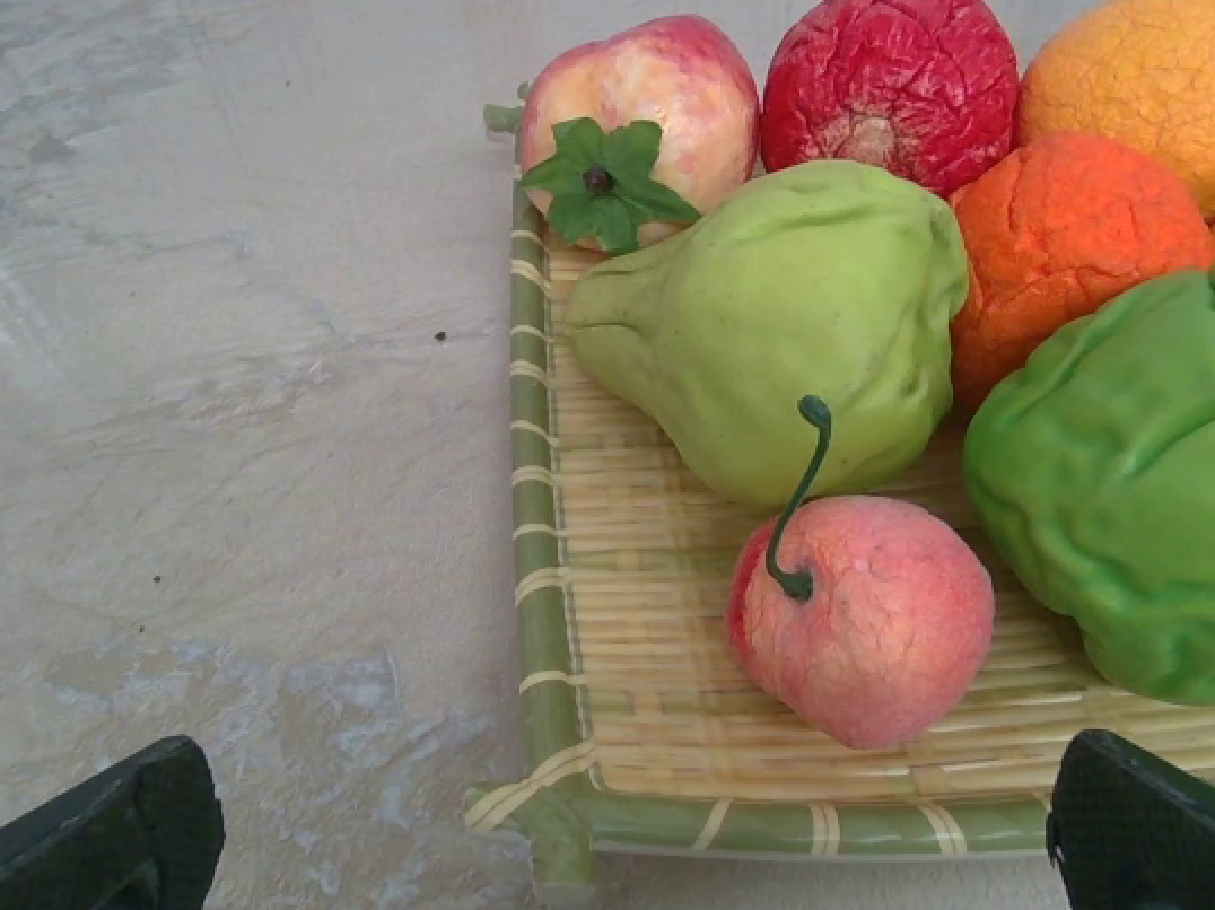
### Picture-wise, does getting the green pear to the pink-red apple require moving it down or up?
Down

### Would a finger opening of 3 inches be too small for the pink-red apple? Yes or no?
No

### which way does the lumpy green fruit located at 1173,468 need to move to get to the pink-red apple? left or right?
Left

### quick one: does the lumpy green fruit located at 1173,468 move right or left to get to the green pear?
Left

